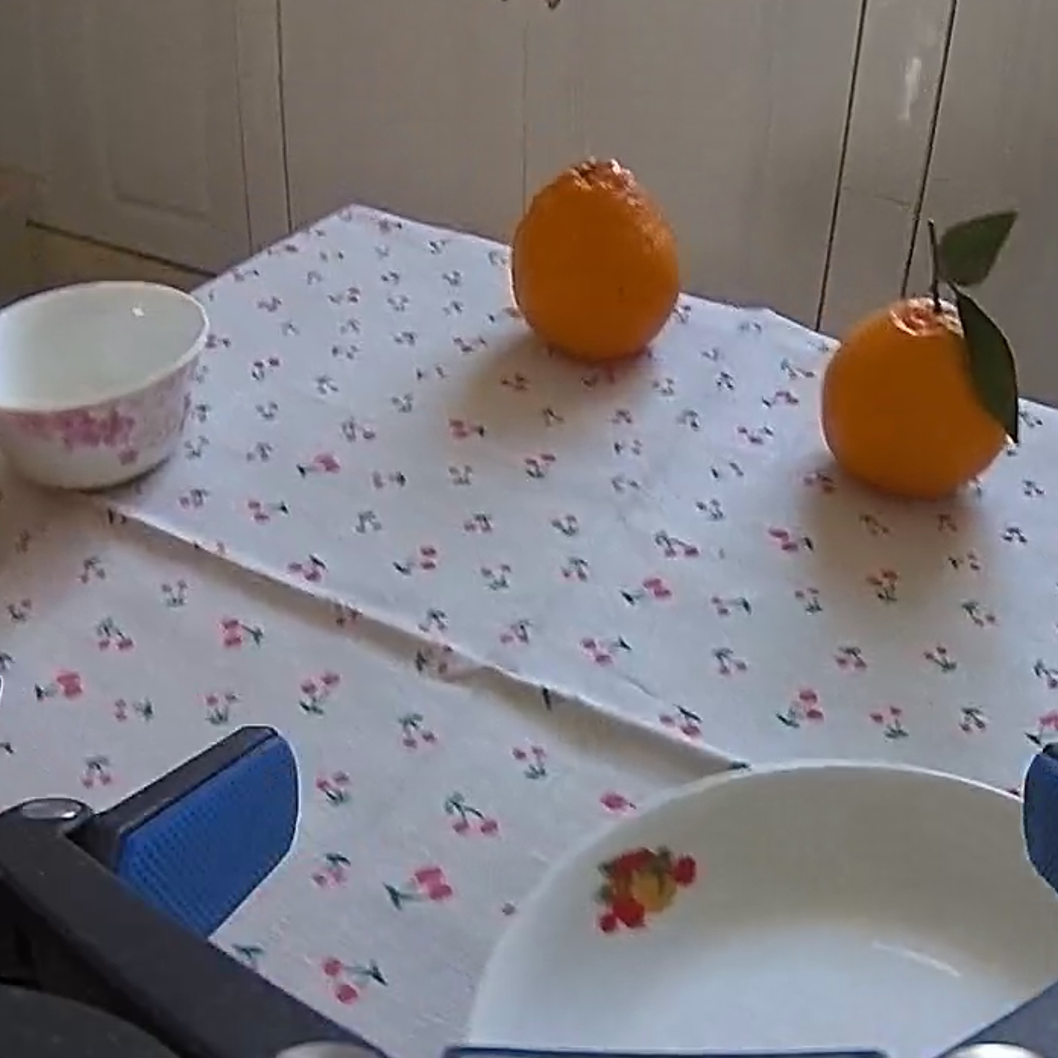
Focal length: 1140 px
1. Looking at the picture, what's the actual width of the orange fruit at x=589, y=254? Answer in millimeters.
approximately 80 mm
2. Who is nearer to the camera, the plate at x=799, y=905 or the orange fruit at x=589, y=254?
the plate
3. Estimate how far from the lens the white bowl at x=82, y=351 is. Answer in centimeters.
approximately 45.5 cm
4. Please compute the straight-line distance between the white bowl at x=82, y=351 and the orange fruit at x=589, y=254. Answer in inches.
approximately 9.2 in
